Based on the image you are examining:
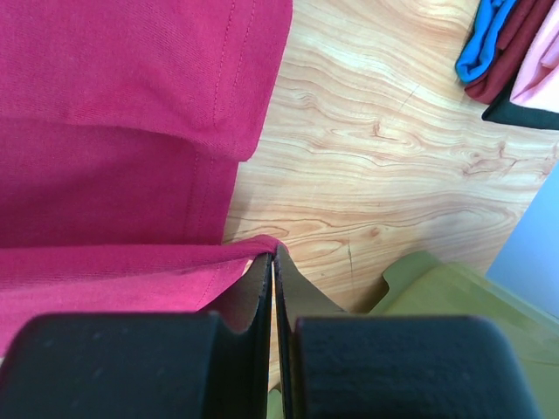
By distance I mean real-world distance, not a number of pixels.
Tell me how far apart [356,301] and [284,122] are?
18.5 centimetres

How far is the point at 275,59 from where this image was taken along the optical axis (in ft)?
0.439

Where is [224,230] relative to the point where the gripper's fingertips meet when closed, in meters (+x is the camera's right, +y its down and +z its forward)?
(-0.024, -0.009, 0.018)

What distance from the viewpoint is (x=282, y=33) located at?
12.9 centimetres

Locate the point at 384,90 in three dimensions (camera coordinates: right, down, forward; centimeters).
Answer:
(5.8, -6.2, 17.9)

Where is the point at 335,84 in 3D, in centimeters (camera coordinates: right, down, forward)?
(2.9, -5.9, 16.0)

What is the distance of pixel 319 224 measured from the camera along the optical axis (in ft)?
0.678

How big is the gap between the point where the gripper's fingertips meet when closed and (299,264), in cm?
7.1

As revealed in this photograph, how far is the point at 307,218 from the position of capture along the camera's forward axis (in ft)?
0.651

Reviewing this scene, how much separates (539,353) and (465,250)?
0.544 feet

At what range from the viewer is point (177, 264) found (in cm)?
15.2

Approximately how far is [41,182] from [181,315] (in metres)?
0.109

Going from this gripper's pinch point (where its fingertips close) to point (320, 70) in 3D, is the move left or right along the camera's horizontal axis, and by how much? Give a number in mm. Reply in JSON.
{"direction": "right", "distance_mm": 21}

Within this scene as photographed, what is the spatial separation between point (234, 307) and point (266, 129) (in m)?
0.093

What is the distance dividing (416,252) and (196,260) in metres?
0.211

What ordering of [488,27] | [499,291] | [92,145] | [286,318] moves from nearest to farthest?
[286,318] → [92,145] → [488,27] → [499,291]

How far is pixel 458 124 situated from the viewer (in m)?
0.229

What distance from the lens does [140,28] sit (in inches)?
4.12

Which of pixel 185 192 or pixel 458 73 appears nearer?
pixel 185 192

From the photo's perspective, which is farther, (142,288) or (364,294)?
(364,294)

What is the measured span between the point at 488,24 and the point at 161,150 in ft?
0.616

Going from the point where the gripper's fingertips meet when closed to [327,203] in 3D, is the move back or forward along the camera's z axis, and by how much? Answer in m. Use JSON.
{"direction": "forward", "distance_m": 0.051}

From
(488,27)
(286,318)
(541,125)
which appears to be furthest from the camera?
(541,125)

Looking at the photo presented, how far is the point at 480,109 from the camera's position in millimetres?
234

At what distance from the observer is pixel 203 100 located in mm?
127

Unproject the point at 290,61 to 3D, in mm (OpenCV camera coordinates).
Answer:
(6, -62, 142)

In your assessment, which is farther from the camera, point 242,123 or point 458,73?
point 458,73
